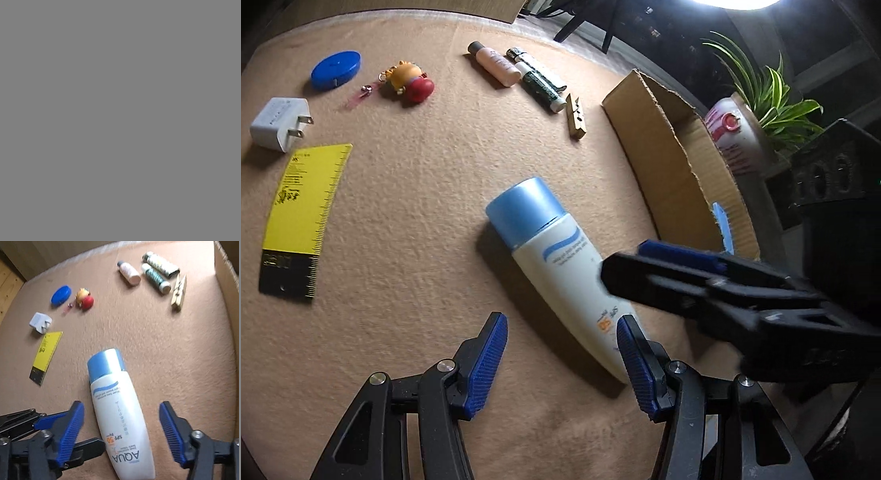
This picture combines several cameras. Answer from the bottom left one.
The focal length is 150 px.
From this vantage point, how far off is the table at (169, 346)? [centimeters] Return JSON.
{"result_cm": 16.1}
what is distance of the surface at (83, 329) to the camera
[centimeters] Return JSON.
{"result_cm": 22.7}
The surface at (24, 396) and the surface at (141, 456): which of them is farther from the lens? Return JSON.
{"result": "surface at (24, 396)"}
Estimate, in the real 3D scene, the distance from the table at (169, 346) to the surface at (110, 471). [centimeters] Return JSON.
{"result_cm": 15.6}
